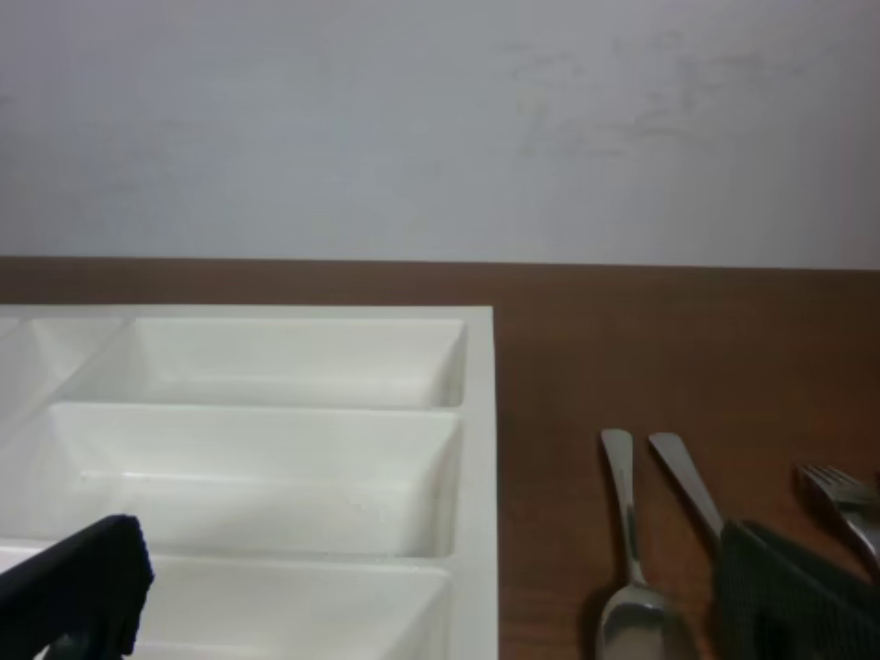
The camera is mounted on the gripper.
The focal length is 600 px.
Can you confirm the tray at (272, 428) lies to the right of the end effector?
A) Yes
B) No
B
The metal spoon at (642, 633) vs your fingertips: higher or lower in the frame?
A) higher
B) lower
B
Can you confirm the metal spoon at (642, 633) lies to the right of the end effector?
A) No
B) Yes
B
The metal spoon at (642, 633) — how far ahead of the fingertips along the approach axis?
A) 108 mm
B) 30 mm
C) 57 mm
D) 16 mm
A
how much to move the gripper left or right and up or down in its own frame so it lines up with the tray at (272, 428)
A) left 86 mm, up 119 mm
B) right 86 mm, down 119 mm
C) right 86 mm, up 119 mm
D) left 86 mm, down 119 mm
D
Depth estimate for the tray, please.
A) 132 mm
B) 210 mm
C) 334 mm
C
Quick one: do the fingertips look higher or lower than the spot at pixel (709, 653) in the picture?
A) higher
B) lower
A
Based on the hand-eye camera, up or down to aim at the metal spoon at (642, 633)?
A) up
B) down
B
